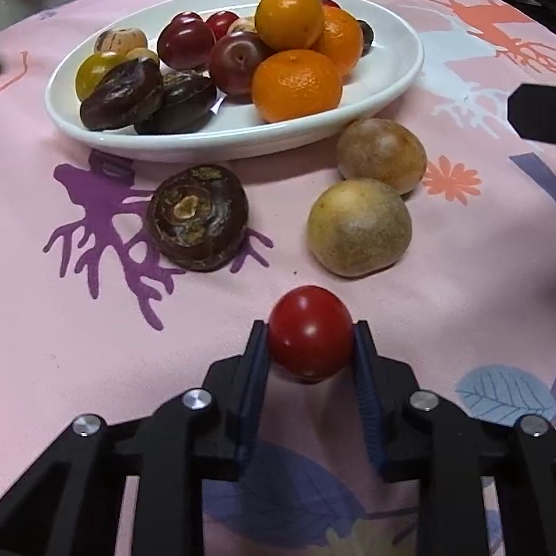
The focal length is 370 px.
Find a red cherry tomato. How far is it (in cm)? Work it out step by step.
Pixel: (310, 325)
Opposite edges: (310, 286), (310, 383)
Size in pixels = 383 - 286 = 97 px
Physical size ~ 3.1 cm
Distance from the camera = focal length * physical size / size in pixels = 370 * 3.1 / 97 = 11.8 cm
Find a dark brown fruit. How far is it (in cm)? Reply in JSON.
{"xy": [196, 217], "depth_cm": 13.4}
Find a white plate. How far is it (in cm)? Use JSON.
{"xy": [386, 70], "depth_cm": 22.3}
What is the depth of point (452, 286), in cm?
14.2
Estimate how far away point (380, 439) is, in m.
0.072
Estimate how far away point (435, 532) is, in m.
0.042
